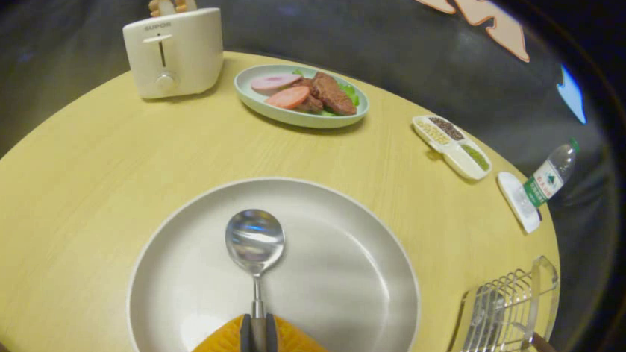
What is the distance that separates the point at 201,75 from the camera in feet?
1.050

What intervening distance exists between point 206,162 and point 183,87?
7.03 inches

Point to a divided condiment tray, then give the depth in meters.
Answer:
(451, 145), 0.396 meters

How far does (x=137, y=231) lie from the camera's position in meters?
0.169

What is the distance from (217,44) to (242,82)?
0.328ft

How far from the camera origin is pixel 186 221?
16.3 cm

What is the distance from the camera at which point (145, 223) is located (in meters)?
0.176

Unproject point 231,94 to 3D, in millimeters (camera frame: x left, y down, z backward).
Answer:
(124, -161, -371)

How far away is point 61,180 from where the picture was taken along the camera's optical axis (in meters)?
0.185

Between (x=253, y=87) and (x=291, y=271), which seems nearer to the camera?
(x=291, y=271)

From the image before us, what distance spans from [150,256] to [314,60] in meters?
0.655

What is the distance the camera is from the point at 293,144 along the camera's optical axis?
299 mm

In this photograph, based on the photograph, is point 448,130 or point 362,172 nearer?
point 362,172

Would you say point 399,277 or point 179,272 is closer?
point 179,272

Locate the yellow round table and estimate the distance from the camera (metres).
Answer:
[77, 190], 0.182 metres

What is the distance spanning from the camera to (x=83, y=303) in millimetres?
104

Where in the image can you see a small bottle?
[551,174]

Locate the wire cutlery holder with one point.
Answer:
[499,317]

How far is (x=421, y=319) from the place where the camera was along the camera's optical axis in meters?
0.170

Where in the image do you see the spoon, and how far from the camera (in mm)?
[255,242], 166 mm

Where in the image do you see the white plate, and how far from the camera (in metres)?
(376, 242), 0.193 metres

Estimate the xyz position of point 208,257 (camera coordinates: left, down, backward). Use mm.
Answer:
(77, 68, -160)

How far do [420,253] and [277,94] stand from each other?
307 millimetres
